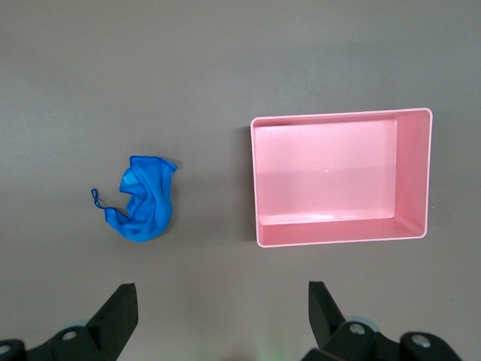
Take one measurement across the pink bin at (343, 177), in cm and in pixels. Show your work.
True span: about 33.4 cm
Opposite edges: (254, 182), (428, 173)
Span in the image = sqrt((428 - 254)^2 + (182 - 173)^2) = 174 px
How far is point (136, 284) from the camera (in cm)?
67.7
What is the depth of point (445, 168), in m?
0.62
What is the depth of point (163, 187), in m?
0.61
